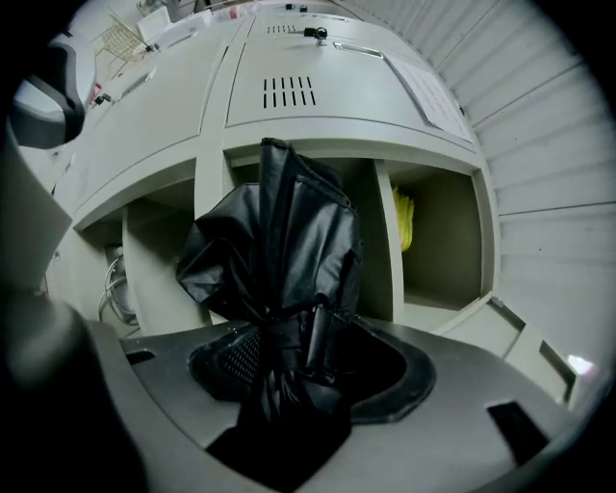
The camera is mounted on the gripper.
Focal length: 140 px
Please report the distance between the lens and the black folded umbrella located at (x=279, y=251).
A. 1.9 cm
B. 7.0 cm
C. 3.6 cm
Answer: B
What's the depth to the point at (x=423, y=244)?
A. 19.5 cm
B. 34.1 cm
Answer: B
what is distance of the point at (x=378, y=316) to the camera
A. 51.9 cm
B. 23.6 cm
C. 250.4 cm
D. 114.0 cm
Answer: B
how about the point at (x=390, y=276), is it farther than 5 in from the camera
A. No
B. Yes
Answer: B
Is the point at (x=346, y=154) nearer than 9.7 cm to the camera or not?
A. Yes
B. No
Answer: B
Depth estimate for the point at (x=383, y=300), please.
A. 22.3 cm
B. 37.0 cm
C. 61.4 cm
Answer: A
